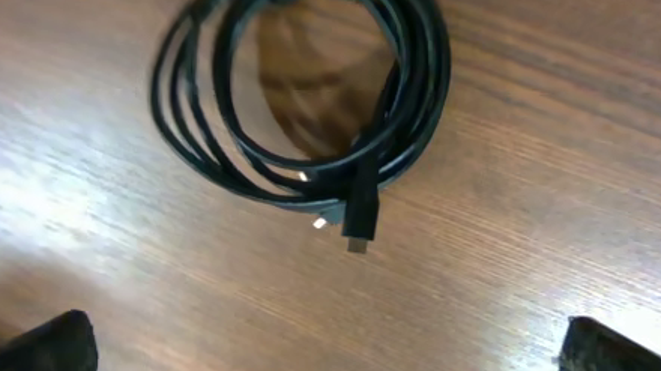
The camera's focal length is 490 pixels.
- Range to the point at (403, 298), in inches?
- approximately 11.2 in
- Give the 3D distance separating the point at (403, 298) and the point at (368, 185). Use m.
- approximately 0.089 m
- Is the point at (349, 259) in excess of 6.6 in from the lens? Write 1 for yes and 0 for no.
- 1
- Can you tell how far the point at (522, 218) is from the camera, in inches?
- approximately 9.9 in
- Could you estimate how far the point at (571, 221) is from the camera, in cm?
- approximately 24.6 cm
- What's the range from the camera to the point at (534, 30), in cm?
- approximately 22.8 cm
